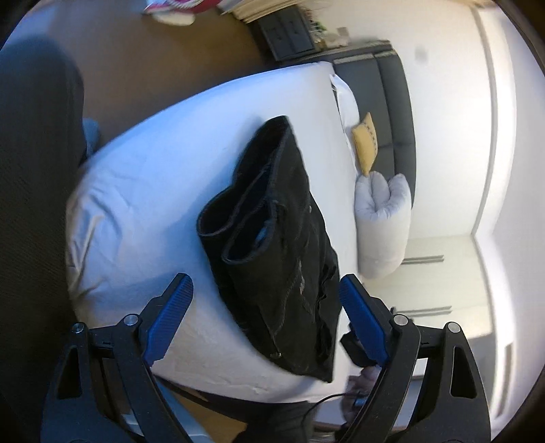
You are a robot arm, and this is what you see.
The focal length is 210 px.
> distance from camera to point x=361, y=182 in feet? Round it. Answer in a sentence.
Point x=361, y=182 is at a depth of 5 feet.
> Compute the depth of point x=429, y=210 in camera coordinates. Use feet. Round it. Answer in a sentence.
The distance between the camera and point x=429, y=210 comes out to 8 feet.
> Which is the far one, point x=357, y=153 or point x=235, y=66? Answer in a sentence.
Between point x=357, y=153 and point x=235, y=66, the one lying at greater depth is point x=357, y=153.
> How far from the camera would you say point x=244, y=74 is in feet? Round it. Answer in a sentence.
The camera sees point x=244, y=74 at a depth of 5 feet.
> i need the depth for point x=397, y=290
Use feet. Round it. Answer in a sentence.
The depth of point x=397, y=290 is 8 feet.
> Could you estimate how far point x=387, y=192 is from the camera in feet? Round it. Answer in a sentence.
Point x=387, y=192 lies at roughly 5 feet from the camera.
